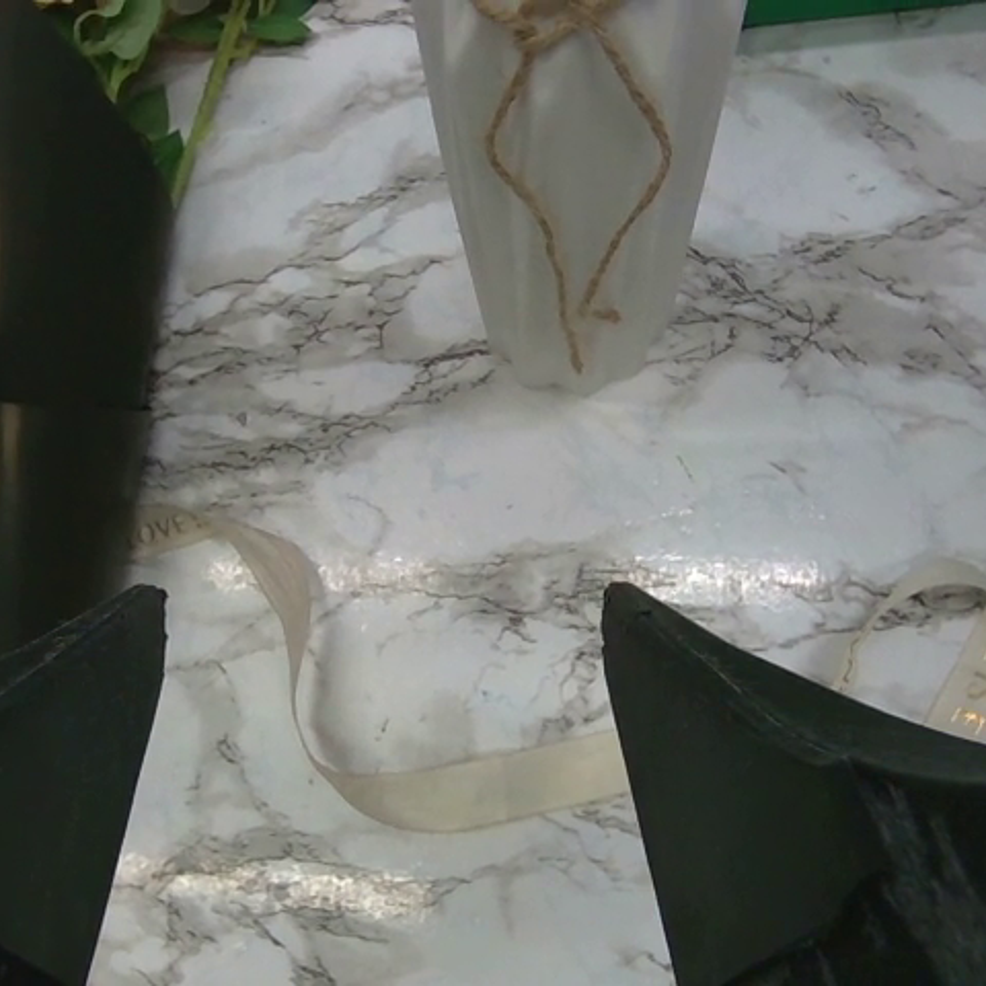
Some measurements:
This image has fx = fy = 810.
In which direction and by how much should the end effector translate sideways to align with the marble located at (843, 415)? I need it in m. Estimate: 0.187 metres to the right.
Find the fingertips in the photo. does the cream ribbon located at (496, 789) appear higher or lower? In the photo, the cream ribbon located at (496, 789) appears lower than the fingertips.
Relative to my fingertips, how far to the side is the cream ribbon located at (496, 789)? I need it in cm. That's 4.1 centimetres to the right.
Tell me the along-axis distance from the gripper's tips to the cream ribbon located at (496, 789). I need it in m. About 0.039 metres.
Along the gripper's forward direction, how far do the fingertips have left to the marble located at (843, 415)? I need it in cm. About 15.9 centimetres along the axis.
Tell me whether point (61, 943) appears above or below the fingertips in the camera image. Point (61, 943) appears below the fingertips in the camera image.
